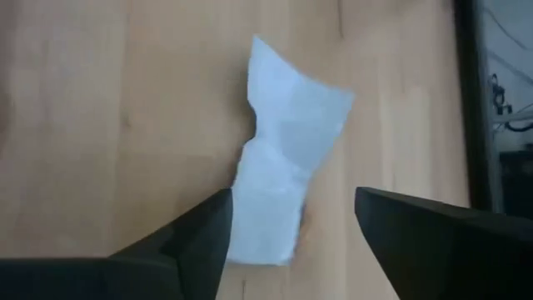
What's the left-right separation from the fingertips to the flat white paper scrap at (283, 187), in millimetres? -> left by 2 millimetres
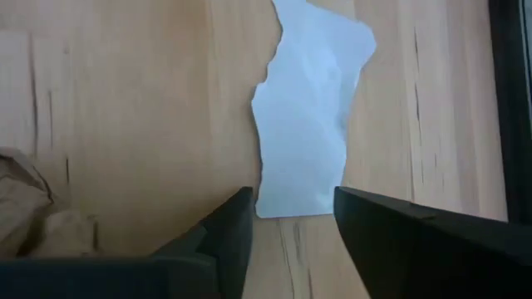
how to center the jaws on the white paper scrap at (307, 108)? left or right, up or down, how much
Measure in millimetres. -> right by 9 millimetres, up by 30 millimetres
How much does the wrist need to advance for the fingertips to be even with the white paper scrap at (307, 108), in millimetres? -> 31 millimetres
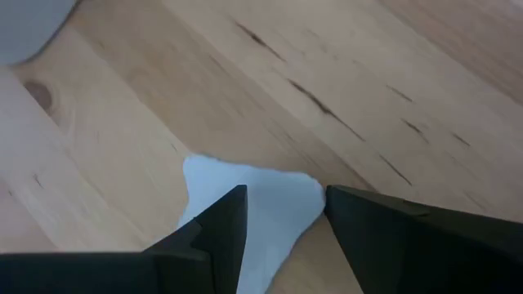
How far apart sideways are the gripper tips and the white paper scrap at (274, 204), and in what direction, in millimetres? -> left by 6 millimetres
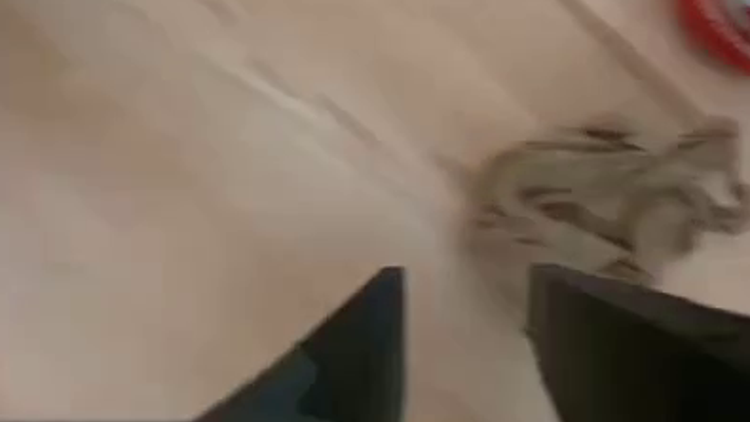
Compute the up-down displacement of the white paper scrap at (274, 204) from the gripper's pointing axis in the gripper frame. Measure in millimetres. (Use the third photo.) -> down by 1 millimetre
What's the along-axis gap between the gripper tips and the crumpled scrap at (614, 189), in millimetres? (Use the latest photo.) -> 93 millimetres
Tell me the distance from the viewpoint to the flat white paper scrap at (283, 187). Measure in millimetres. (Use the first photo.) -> 148 millimetres
